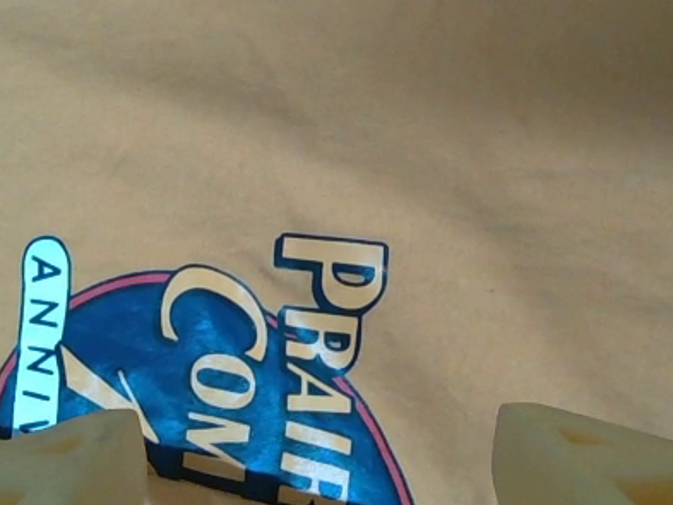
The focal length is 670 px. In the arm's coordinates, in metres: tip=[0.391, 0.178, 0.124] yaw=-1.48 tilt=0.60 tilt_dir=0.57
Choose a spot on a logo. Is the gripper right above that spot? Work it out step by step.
Logo: pixel (204, 355)
Where the gripper would land: (426, 332)
Error right in the picture ≈ -0.071 m
Error up in the picture ≈ -0.009 m
Picture right, in the arm's axes = (cos(yaw), sin(yaw)) = (cos(-1.48), sin(-1.48)) = (0.091, -0.996)
Picture up, in the arm's axes = (-sin(yaw), cos(yaw)) = (0.996, 0.091)
Move = error right × picture right + error up × picture up = -0.071 × (0.091, -0.996) + (-0.009) × (0.996, 0.091) = (-0.015, 0.070) m
New position = tip + move = (0.391, 0.178) + (-0.015, 0.070) = (0.376, 0.248) m
Length of the move = √((-0.015)² + 0.070²) = 0.072 m
Lined up (within 0.02 m)? 0.072 ≥ 0.02, so no
